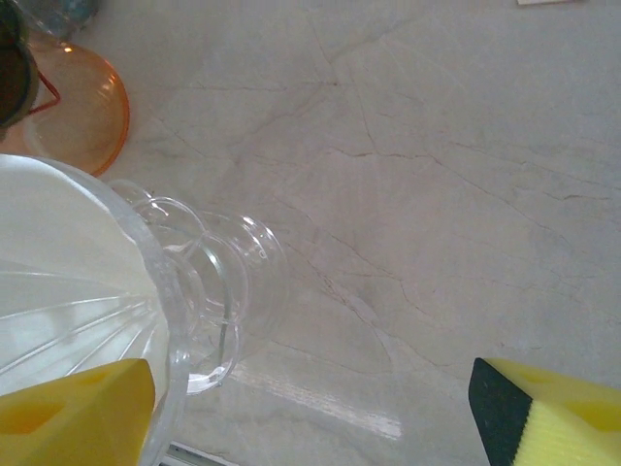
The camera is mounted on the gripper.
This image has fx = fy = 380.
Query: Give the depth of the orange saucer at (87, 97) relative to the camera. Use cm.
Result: Approx. 28.8 centimeters
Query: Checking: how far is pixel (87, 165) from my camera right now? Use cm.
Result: Approx. 28.6 centimeters
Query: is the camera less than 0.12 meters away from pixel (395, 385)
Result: No
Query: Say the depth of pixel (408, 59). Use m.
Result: Approx. 0.261 meters
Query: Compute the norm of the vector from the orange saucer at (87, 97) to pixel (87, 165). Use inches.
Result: Approx. 2.1 inches
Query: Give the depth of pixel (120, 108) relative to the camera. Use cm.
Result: Approx. 28.4 centimeters
